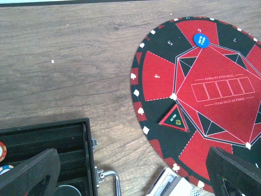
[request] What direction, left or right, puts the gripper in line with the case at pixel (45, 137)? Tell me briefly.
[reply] From what I can see, left.
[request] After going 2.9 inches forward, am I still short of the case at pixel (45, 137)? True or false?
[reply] true
